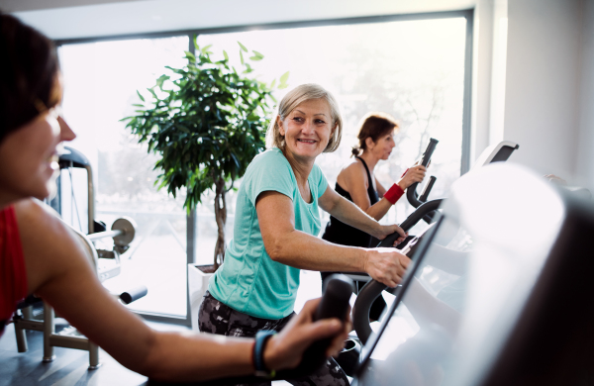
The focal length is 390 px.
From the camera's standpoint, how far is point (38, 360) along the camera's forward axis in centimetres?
254

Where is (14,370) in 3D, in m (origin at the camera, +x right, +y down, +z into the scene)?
(-1.74, 1.10, 2.39)

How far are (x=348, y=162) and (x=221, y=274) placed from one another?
1.26m

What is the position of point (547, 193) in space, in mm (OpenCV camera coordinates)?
(308, 1, 477)

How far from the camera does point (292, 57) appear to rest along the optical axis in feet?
10.2

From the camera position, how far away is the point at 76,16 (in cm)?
304

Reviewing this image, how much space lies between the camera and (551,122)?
2285mm

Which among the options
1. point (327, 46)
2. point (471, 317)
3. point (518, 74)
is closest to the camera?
point (471, 317)

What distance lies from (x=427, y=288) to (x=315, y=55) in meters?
2.71

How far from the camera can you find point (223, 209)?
2.68 metres

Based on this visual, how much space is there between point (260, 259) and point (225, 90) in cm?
153

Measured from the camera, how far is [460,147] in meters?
2.91

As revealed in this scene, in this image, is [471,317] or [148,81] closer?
[471,317]

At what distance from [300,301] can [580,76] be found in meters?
2.32

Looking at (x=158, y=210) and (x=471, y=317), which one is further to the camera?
(x=158, y=210)

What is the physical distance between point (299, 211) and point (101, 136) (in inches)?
117

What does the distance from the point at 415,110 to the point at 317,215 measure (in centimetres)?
193

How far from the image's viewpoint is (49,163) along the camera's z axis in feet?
1.85

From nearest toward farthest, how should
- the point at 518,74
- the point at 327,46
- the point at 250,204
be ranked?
1. the point at 250,204
2. the point at 518,74
3. the point at 327,46

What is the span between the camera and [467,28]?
2826 mm

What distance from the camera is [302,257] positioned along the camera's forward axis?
0.93 meters

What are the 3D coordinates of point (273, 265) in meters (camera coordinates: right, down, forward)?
(-0.07, 0.22, 1.18)

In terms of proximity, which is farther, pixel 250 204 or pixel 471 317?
pixel 250 204
